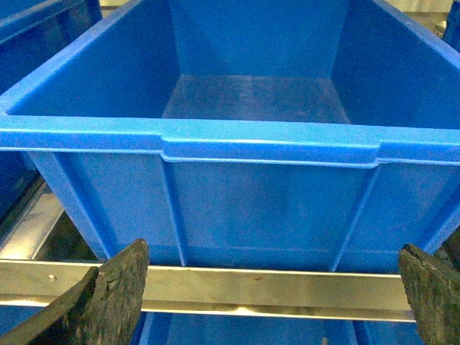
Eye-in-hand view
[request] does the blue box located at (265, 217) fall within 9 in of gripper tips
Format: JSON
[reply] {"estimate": true}
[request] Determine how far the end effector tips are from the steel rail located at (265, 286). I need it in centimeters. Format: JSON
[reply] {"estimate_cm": 17.6}
